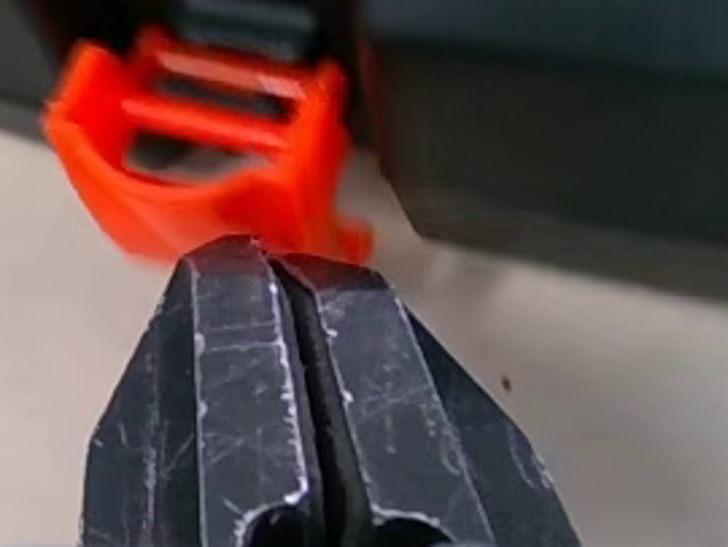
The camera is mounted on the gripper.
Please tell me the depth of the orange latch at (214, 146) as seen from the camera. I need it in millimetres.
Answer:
108 millimetres.
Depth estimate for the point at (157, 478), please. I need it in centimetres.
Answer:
7 centimetres.
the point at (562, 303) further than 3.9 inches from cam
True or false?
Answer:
True.
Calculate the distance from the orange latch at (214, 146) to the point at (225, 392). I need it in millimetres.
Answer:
44 millimetres.
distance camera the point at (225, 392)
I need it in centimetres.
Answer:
7 centimetres.
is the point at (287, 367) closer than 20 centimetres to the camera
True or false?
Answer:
True.
